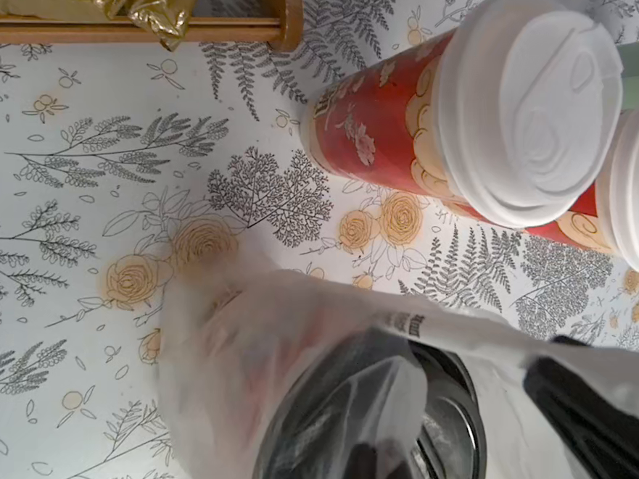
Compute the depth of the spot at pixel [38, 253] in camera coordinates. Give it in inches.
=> 10.6 inches.
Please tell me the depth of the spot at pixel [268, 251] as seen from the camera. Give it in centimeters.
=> 32.6 centimeters.
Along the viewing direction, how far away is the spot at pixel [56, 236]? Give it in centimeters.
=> 27.3 centimeters.
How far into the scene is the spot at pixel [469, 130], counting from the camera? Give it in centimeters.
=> 16.9 centimeters.
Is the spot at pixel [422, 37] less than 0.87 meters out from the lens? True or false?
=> True.
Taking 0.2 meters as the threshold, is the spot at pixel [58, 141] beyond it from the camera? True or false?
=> True.
